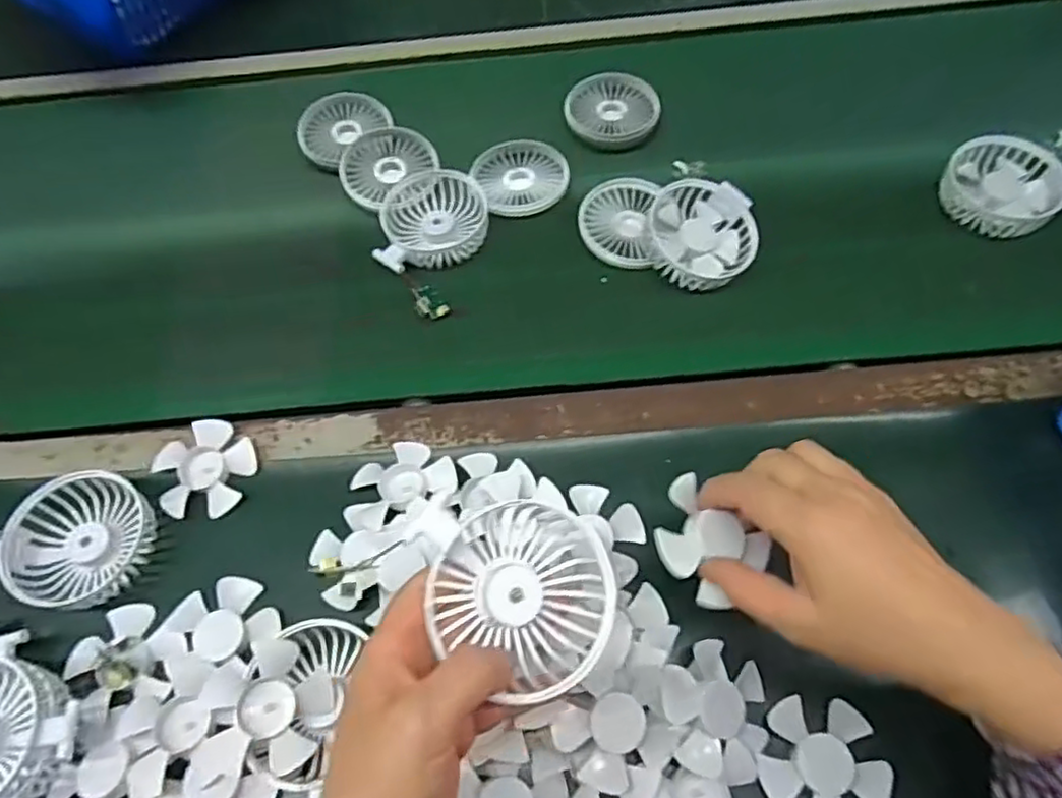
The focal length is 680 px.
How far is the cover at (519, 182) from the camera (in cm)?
61.0
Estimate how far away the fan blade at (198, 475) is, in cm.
48.3
